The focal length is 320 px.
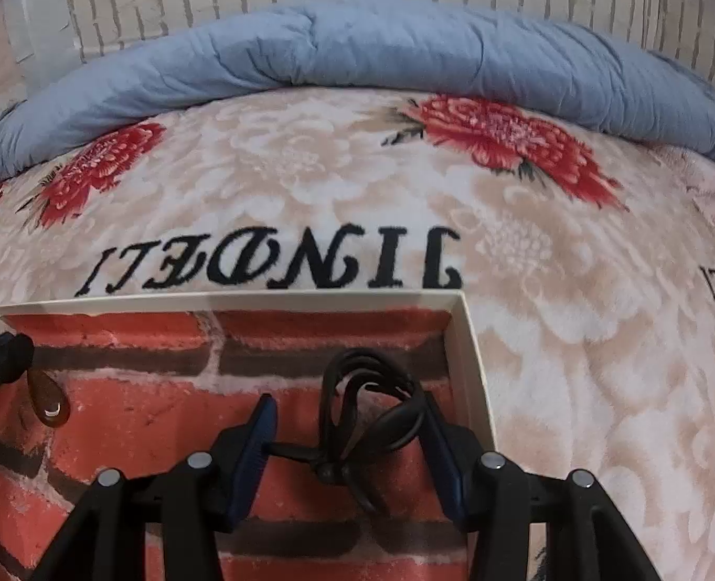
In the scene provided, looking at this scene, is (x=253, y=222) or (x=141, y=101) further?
(x=141, y=101)

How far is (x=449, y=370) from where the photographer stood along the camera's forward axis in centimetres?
14.6

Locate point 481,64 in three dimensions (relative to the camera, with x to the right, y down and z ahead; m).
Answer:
(0.182, -0.333, 0.362)

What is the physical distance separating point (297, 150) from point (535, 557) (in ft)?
1.135

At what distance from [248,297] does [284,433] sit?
0.063m

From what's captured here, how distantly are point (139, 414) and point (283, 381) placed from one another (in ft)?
0.264

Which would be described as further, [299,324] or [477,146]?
[477,146]

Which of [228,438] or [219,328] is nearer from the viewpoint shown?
[228,438]

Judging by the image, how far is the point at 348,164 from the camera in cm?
26.4

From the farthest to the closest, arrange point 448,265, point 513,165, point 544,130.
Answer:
point 544,130
point 513,165
point 448,265

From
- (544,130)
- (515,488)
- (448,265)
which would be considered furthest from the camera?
(544,130)

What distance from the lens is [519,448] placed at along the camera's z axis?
0.418 feet

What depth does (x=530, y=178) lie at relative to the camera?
25.7 cm

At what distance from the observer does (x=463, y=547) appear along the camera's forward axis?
0.098m

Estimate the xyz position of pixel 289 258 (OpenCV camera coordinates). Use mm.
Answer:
(-42, -20, 195)

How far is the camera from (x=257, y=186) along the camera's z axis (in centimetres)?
24.6

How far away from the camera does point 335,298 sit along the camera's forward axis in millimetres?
143

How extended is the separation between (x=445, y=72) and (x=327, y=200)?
0.330 m

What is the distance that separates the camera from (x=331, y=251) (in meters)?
0.200

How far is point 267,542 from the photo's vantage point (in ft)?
0.325

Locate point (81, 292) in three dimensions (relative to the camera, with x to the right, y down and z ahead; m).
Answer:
(-0.212, -0.003, 0.182)

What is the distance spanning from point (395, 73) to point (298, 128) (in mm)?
192

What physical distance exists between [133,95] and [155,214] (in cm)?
36.0
